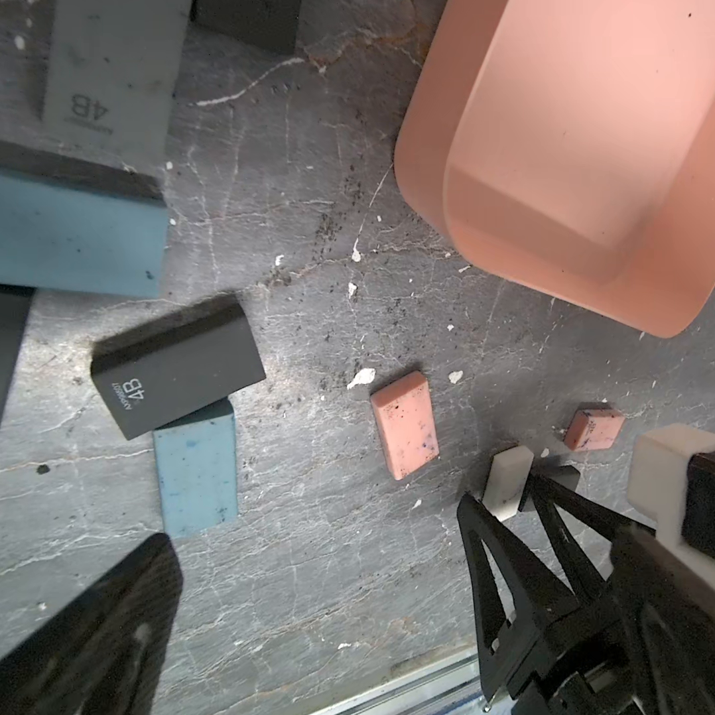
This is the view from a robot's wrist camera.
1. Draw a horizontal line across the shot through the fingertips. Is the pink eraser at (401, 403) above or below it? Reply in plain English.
In the shot, the pink eraser at (401, 403) is above the fingertips.
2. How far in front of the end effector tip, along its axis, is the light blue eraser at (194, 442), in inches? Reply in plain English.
Approximately 2 inches.
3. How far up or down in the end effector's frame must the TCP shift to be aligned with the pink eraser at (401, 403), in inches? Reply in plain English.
The TCP, moving up or down in gripper coordinates to center on the pink eraser at (401, 403), needs to go 1 inch down.
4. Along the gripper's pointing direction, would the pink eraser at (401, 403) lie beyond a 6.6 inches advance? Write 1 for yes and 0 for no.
0
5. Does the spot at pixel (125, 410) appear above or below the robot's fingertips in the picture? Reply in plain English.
In the picture, the spot at pixel (125, 410) is above the robot's fingertips.
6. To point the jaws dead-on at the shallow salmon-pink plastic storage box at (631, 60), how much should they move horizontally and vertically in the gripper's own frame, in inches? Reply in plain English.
4 inches to the right and 4 inches up in the gripper frame.
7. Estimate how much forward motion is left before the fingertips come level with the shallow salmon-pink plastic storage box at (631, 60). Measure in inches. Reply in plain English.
I'd say 6 inches.
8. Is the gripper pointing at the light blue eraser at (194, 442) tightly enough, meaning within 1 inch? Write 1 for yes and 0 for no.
0
